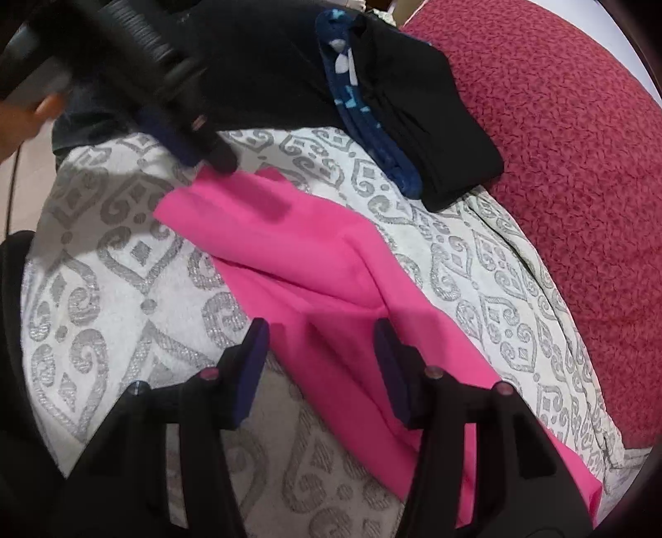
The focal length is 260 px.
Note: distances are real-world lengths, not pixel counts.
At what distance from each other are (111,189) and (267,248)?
14.2 centimetres

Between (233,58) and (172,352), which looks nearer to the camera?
(172,352)

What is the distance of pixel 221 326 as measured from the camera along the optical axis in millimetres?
126

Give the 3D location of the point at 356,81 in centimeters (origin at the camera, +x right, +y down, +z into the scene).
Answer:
(4.6, -23.2, 26.2)

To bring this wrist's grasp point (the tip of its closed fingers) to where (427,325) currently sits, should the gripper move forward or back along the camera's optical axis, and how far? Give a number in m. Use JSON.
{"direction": "forward", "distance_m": 0.029}

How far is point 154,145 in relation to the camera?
0.187 m

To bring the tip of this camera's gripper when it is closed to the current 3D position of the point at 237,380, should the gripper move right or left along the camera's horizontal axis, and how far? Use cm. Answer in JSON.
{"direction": "left", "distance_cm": 2.8}

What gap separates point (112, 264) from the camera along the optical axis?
11.5 centimetres

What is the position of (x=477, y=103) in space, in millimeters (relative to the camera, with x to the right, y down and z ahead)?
(283, -290, 327)

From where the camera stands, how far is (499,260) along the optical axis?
27.0 cm

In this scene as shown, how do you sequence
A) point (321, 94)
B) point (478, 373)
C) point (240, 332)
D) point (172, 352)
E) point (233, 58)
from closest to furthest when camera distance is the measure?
point (172, 352) < point (240, 332) < point (478, 373) < point (233, 58) < point (321, 94)

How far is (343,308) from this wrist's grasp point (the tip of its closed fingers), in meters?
0.026

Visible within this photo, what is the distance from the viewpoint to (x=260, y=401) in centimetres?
11.1

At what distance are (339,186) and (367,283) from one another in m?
0.137

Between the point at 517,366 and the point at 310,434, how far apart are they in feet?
0.752

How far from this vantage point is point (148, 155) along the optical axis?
177mm

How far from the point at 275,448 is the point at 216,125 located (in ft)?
0.985

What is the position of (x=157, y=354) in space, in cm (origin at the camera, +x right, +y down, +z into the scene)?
(-8.2, 4.6, 10.2)

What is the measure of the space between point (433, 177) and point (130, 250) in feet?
1.020

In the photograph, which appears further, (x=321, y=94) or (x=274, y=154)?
(x=321, y=94)

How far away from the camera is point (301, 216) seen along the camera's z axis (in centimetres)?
15.9

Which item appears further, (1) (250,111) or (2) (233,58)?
(1) (250,111)

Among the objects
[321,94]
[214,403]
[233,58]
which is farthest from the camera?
[321,94]

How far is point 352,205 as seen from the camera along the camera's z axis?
0.246m

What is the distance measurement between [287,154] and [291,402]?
0.792 feet

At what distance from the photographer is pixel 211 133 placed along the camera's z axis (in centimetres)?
10.1

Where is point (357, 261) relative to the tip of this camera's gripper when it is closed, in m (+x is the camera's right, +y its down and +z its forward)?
(0.022, -0.038, 0.029)
